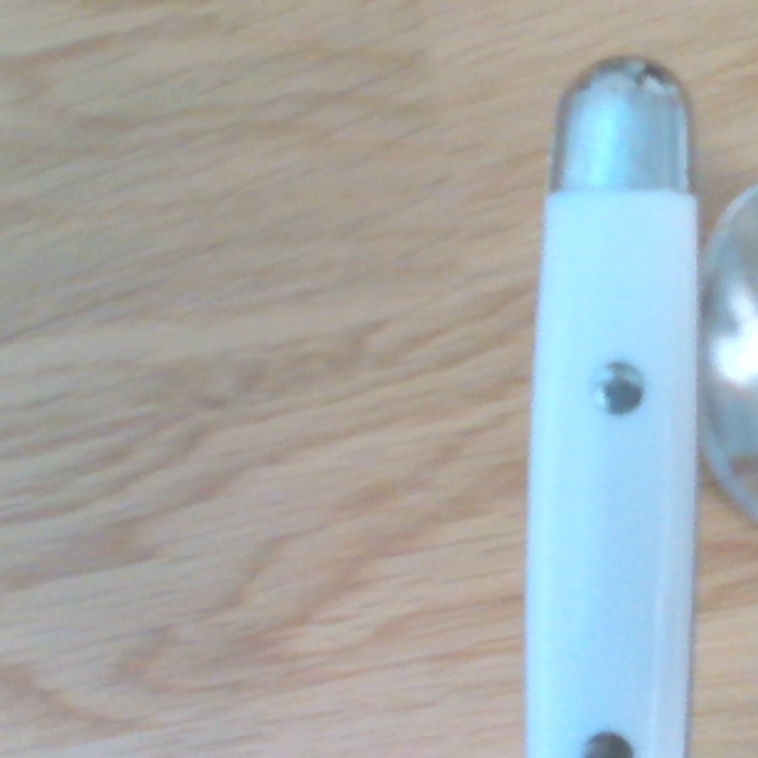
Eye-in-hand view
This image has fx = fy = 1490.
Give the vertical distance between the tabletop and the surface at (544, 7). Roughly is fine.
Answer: About 0 centimeters
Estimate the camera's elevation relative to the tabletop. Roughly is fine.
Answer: About 22 centimeters
